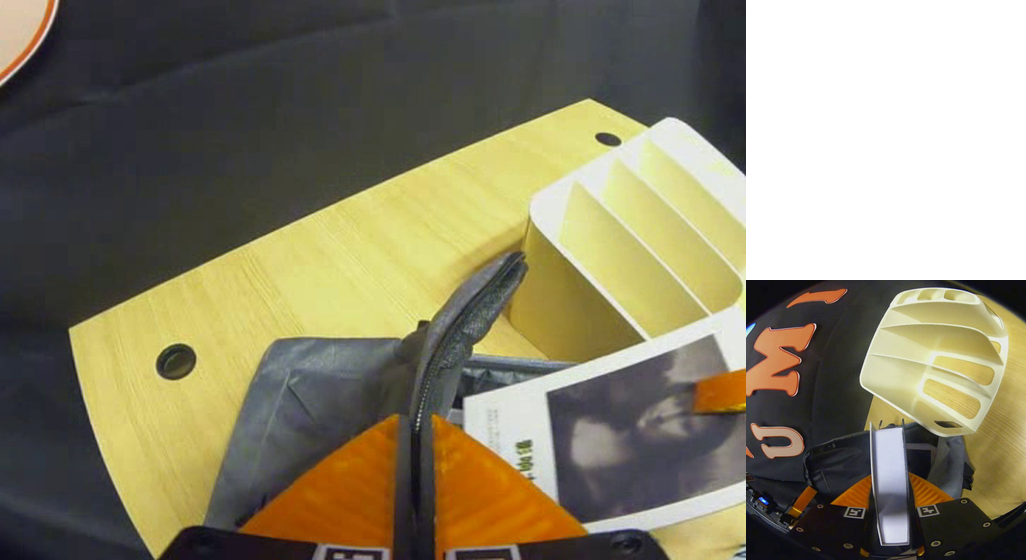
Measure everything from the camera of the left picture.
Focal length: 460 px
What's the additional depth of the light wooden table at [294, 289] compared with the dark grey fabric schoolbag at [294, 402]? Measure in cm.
14.5 cm
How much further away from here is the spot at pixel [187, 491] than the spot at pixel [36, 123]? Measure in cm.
9.1 cm
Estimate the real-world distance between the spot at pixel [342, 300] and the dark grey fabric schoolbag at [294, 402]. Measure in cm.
17.9 cm
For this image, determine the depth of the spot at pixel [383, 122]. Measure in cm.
61.9 cm
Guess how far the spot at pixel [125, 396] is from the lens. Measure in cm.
50.1 cm
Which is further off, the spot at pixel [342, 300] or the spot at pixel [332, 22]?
The spot at pixel [342, 300]
